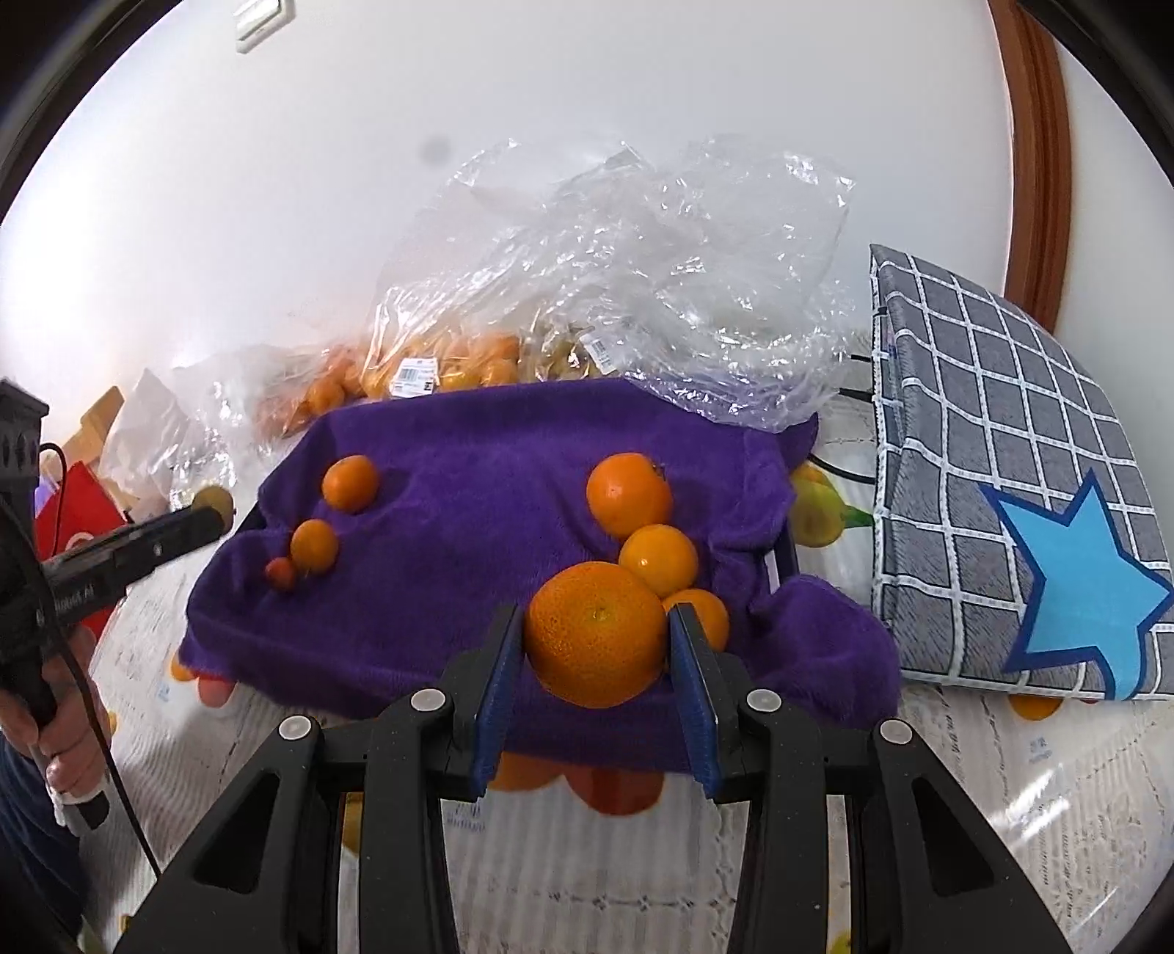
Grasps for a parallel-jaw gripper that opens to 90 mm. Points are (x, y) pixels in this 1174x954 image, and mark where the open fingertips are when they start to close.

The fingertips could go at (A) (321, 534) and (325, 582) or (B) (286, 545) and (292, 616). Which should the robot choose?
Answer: A

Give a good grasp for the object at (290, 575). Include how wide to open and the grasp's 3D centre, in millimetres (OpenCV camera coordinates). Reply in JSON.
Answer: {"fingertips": [[262, 599], [353, 532]], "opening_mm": 77, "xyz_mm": [-178, 40, 234]}

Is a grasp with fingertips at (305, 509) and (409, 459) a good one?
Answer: Yes

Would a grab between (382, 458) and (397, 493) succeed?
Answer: No

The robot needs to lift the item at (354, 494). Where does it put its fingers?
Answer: [[311, 520], [402, 467]]

